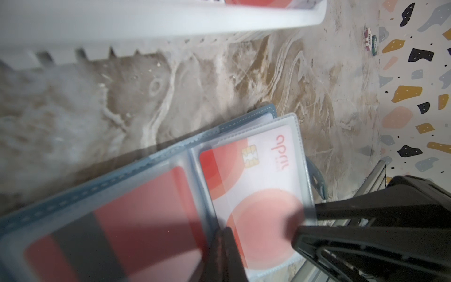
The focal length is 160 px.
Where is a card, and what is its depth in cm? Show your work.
Location: (251, 171)
Opposite edges: (243, 138), (282, 263)
Apparent size = √((282 - 243)² + (263 - 138)²) = 131 px
Real size ≈ 8.3 cm
Depth = focal length · real size / apparent size = 160 · 8.3 / 131 = 10.1 cm
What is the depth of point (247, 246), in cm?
10.0
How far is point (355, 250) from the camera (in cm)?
8.4
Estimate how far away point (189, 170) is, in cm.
8.4
